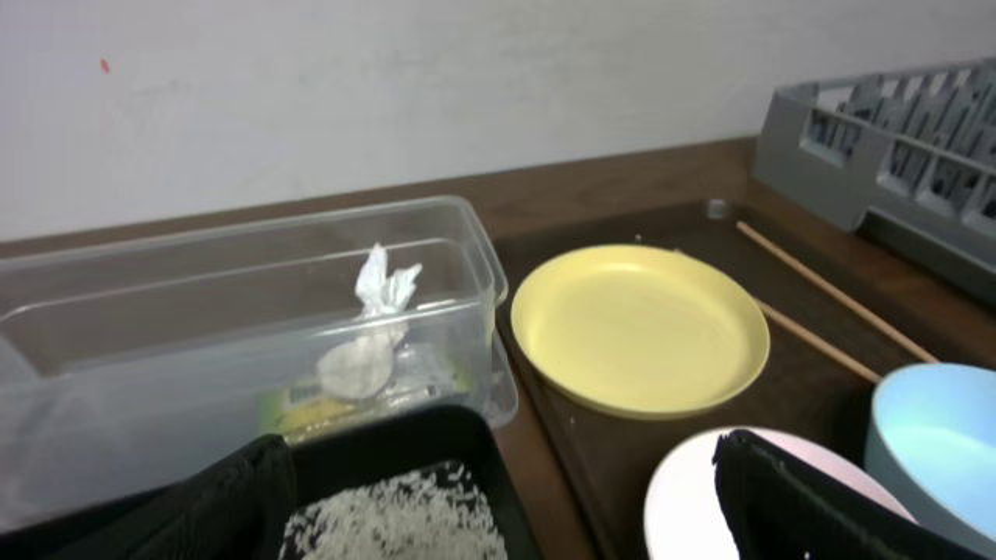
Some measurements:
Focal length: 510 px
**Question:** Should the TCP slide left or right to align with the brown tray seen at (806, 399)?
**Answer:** right

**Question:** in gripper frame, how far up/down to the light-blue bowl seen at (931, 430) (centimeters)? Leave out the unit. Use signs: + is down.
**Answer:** +13.5

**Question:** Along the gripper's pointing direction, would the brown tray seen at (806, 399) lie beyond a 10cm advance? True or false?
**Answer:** true

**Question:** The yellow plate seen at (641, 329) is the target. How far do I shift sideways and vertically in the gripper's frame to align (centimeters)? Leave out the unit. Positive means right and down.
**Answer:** +10.7, +13.1

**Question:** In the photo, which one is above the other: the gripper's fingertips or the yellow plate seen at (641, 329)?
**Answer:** the yellow plate seen at (641, 329)

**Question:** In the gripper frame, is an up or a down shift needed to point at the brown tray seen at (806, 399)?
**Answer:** down

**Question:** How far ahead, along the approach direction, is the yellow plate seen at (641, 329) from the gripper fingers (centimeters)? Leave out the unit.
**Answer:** 26.1

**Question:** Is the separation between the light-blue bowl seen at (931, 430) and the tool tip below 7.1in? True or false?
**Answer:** false

